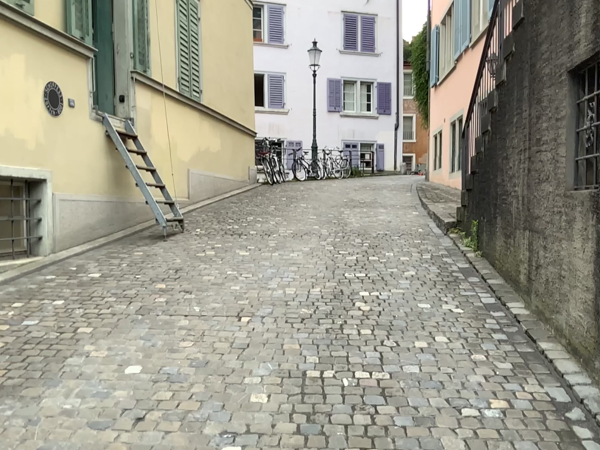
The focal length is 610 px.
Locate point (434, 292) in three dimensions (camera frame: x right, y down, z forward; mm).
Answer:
(1083, 542, 4915)

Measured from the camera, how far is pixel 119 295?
4.75 metres

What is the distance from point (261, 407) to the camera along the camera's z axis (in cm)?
297

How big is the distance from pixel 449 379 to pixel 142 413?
160 cm

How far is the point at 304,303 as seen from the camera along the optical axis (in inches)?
182

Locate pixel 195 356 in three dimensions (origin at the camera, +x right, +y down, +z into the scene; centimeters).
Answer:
(-61, 76, 359)

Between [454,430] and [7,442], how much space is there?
76.6 inches

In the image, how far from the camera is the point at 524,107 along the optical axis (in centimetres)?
464

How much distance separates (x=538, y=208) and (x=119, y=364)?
9.54ft

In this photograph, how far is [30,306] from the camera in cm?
442

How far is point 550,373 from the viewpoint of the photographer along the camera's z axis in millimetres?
3373

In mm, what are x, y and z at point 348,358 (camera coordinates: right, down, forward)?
(280, 779, 3571)

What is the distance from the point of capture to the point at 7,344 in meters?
3.72

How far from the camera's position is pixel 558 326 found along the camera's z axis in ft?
12.5

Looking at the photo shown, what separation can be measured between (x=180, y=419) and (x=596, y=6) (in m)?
2.99

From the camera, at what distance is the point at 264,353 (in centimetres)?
366
